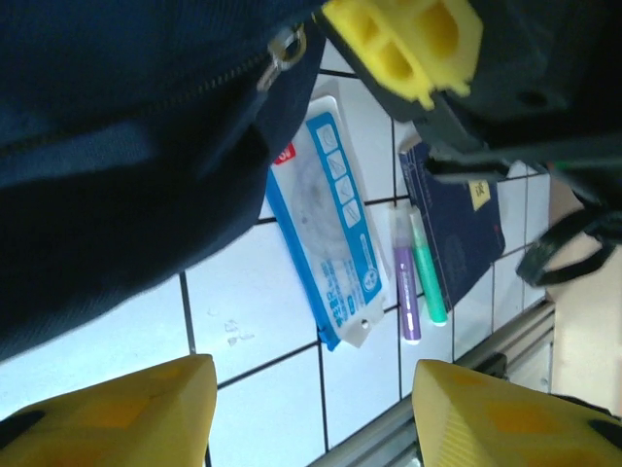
1. Turning the camera which way, right or left, would fail to move the purple marker near (405,282) toward the centre of the frame?
Left.
2. Scanning the photo from its left edge to its right, does the centre come before or after the purple marker near (405,282)?
Before.
3. Would the green marker near (428,272) survive a crop that discards everything to the right of the gripper?
No.
4. Suppose someone nudged the green marker near (428,272) farther from the gripper. In the camera's view, would it shift left or right?
Right.
